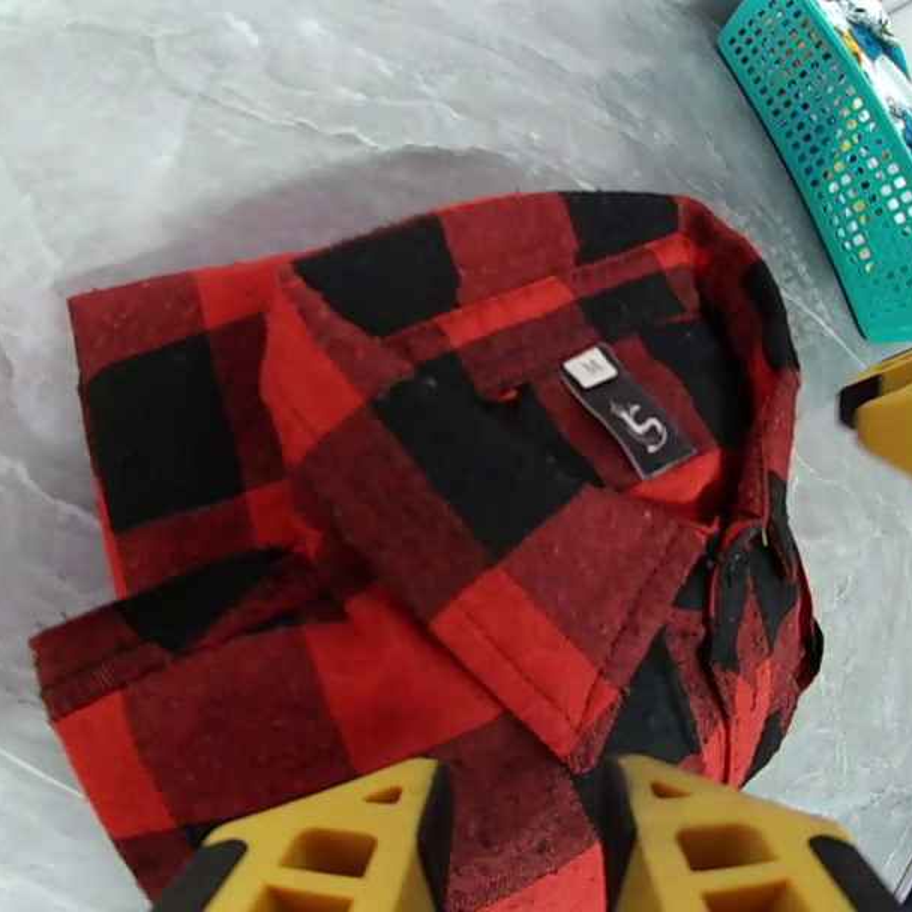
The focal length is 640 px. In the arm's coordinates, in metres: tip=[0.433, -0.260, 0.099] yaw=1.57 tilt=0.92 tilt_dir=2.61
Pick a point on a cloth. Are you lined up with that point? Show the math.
Cloth: at (386, 552)
Going straight down, the gripper lands at: (458, 754)
Gap right in the image: about -0.014 m
Gap up in the image: about 0.039 m
Image right, in the arm's axes = (cos(yaw), sin(yaw)) = (cos(1.57), sin(1.57)) = (0.001, 1.000)
Image up, in the arm's axes = (-sin(yaw), cos(yaw)) = (-1.000, 0.001)
Move = gap right * image right + gap up * image up = -0.014 * (0.001, 1.000) + 0.039 * (-1.000, 0.001) = (-0.039, -0.014) m
New position = tip + move = (0.433, -0.260) + (-0.039, -0.014) = (0.394, -0.274) m
Length of the move = sqrt((-0.039)^2 + (-0.014)^2) = 0.041 m
Lined up (within 0.02 m)? 0.041 >= 0.02, so no
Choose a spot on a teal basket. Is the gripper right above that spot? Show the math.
Teal basket: at (911, 287)
Going straight down, the gripper lands at: (458, 754)
Gap right in the image: about 0.326 m
Gap up in the image: about 0.237 m
Image right, in the arm's axes = (cos(yaw), sin(yaw)) = (cos(1.57), sin(1.57)) = (0.001, 1.000)
Image up, in the arm's axes = (-sin(yaw), cos(yaw)) = (-1.000, 0.001)
Move = gap right * image right + gap up * image up = 0.326 * (0.001, 1.000) + 0.237 * (-1.000, 0.001) = (-0.237, 0.326) m
New position = tip + move = (0.433, -0.260) + (-0.237, 0.326) = (0.196, 0.066) m
Length of the move = sqrt((-0.237)^2 + 0.326^2) = 0.403 m
Lined up (within 0.02 m)? 0.403 >= 0.02, so no
